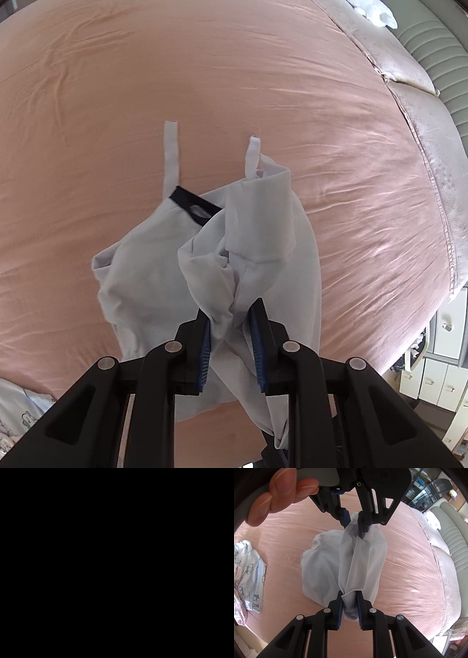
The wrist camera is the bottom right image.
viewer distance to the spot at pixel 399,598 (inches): 10.0
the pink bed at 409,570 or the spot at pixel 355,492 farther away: spot at pixel 355,492
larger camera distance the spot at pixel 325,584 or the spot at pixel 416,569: spot at pixel 416,569
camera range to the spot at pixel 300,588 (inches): 7.9
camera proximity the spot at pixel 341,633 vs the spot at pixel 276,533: spot at pixel 341,633
